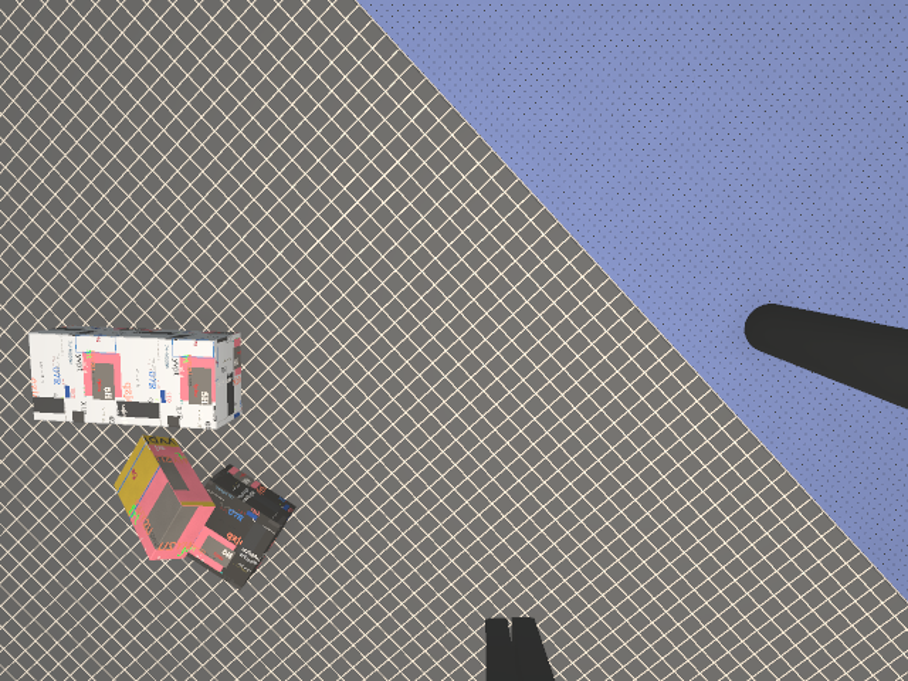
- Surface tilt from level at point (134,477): 37°
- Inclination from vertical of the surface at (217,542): 90°
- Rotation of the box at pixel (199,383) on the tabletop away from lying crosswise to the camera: 2°
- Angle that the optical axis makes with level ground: 81°
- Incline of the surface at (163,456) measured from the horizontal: 89°
